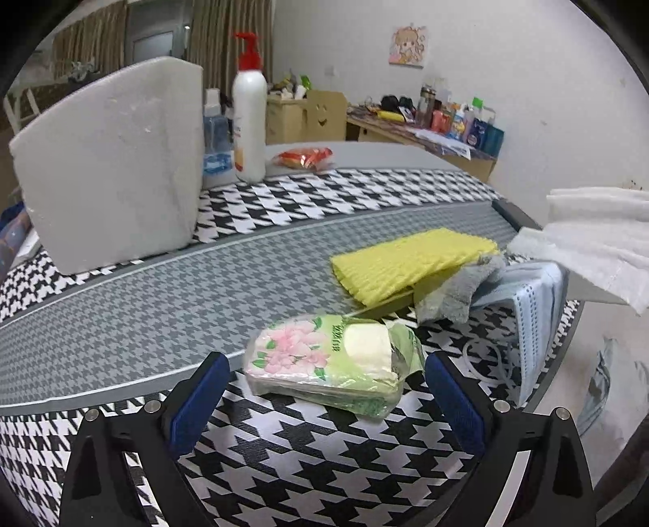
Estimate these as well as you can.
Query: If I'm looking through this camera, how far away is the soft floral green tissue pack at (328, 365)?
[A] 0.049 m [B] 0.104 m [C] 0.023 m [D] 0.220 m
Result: B
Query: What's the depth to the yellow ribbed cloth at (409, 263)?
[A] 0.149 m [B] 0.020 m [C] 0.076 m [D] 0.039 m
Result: A
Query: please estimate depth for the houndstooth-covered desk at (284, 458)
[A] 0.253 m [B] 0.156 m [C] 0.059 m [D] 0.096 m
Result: D
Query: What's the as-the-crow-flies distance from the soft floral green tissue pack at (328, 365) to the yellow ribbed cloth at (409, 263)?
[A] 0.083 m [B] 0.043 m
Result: A
